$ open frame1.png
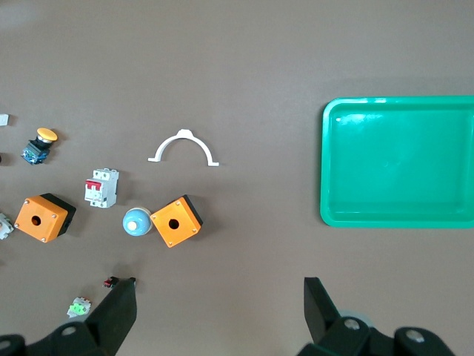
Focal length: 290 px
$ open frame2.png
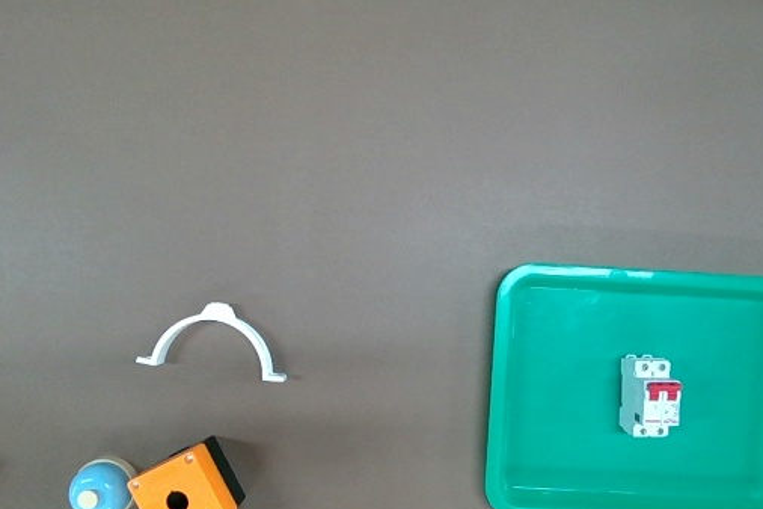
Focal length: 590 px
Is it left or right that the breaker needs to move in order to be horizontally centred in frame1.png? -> right
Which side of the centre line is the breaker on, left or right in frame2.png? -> right
